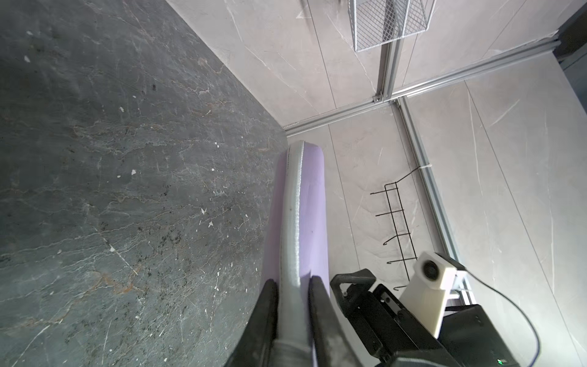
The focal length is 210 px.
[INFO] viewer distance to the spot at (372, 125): 32.6 inches
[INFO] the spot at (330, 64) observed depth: 23.8 inches
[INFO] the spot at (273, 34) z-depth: 18.8 inches
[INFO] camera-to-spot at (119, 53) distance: 9.7 inches
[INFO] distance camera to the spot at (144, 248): 8.9 inches
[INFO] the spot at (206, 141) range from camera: 14.4 inches
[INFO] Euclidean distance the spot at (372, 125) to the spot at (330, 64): 13.0 inches
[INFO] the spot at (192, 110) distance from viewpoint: 13.8 inches
